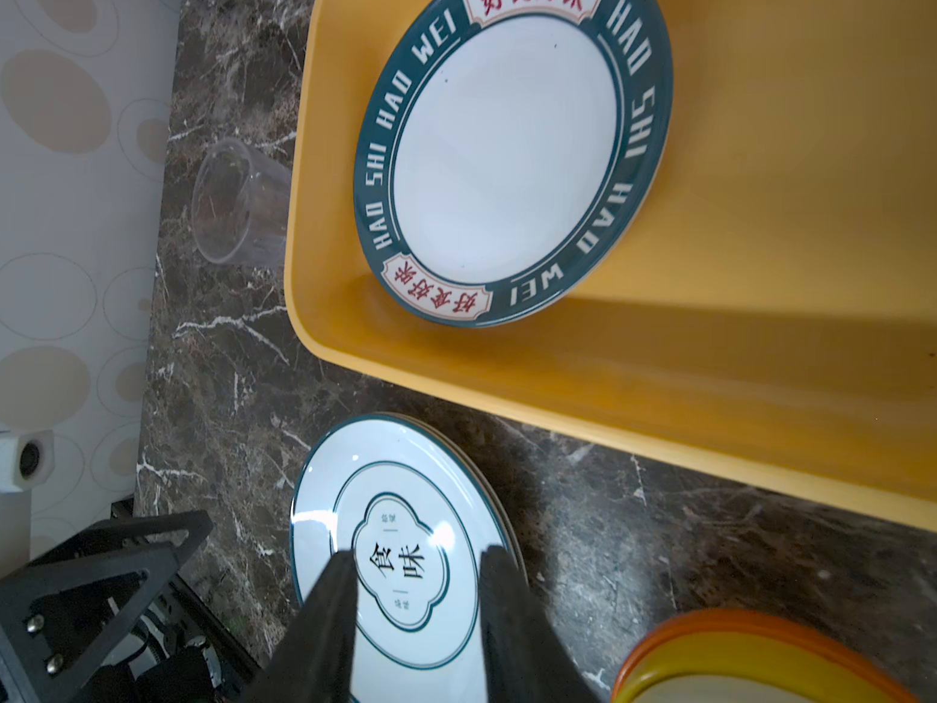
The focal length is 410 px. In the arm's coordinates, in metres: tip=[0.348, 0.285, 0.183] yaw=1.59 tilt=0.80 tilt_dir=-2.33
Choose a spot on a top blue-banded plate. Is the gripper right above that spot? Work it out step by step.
Top blue-banded plate: at (513, 135)
Going straight down, the gripper lands at: (590, 446)
Error right in the picture ≈ -0.035 m
Error up in the picture ≈ 0.174 m
Picture right, in the arm's axes = (cos(yaw), sin(yaw)) = (cos(1.59), sin(1.59)) = (-0.019, 1.000)
Picture up, in the arm's axes = (-sin(yaw), cos(yaw)) = (-1.000, -0.019)
Move = error right × picture right + error up × picture up = -0.035 × (-0.019, 1.000) + 0.174 × (-1.000, -0.019) = (-0.173, -0.038) m
Target = tip + move = (0.348, 0.285) + (-0.173, -0.038) = (0.175, 0.247) m
Length of the move = √((-0.173)² + (-0.038)²) = 0.177 m
Lined up (within 0.02 m)? 0.177 ≥ 0.02, so no
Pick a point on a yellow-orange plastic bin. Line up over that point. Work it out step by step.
Yellow-orange plastic bin: at (774, 345)
Going straight down, the gripper lands at: (590, 446)
Error right in the picture ≈ 0.082 m
Error up in the picture ≈ 0.050 m
Picture right, in the arm's axes = (cos(yaw), sin(yaw)) = (cos(1.59), sin(1.59)) = (-0.019, 1.000)
Picture up, in the arm's axes = (-sin(yaw), cos(yaw)) = (-1.000, -0.019)
Move = error right × picture right + error up × picture up = 0.082 × (-0.019, 1.000) + 0.050 × (-1.000, -0.019) = (-0.052, 0.081) m
Target = tip + move = (0.348, 0.285) + (-0.052, 0.081) = (0.296, 0.366) m
Length of the move = √((-0.052)² + 0.081²) = 0.096 m
Lined up to begin with (within 0.02 m)? 0.096 ≥ 0.02, so no
